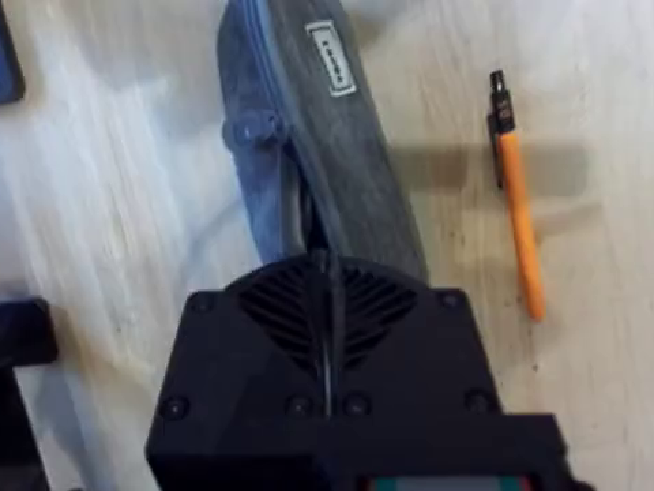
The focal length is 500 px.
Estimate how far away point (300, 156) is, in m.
0.207
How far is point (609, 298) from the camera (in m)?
0.299
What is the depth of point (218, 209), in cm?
31.8
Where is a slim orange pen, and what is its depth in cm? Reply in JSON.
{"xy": [518, 205], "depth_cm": 28.9}
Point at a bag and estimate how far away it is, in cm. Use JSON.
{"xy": [320, 150], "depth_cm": 21.1}
